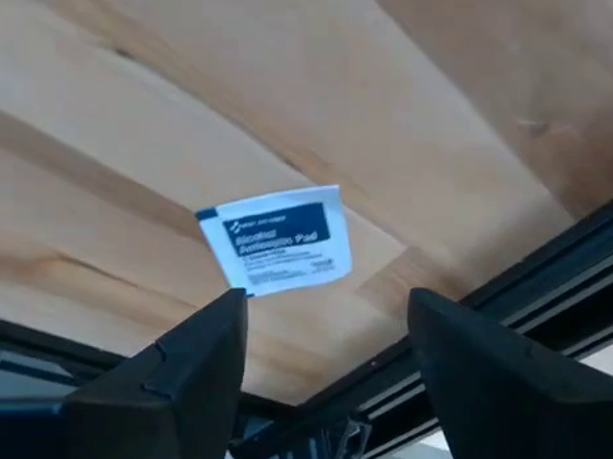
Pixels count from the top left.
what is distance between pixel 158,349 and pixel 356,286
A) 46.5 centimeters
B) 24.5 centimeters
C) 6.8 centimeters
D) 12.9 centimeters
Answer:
D
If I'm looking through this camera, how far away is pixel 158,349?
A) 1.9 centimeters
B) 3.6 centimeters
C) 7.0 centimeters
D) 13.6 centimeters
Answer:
C
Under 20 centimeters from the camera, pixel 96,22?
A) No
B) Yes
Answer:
B
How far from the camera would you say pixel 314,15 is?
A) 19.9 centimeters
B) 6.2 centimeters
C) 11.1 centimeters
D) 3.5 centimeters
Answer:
C
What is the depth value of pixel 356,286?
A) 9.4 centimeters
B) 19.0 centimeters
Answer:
B
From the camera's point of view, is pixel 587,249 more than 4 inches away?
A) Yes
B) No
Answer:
A
